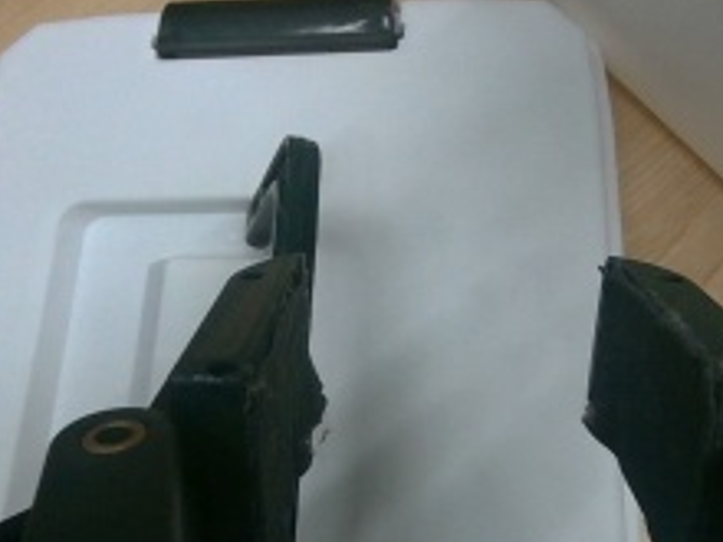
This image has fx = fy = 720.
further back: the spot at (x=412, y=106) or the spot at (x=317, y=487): the spot at (x=412, y=106)
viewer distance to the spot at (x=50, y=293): 7 inches
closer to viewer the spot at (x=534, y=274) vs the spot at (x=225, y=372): the spot at (x=225, y=372)
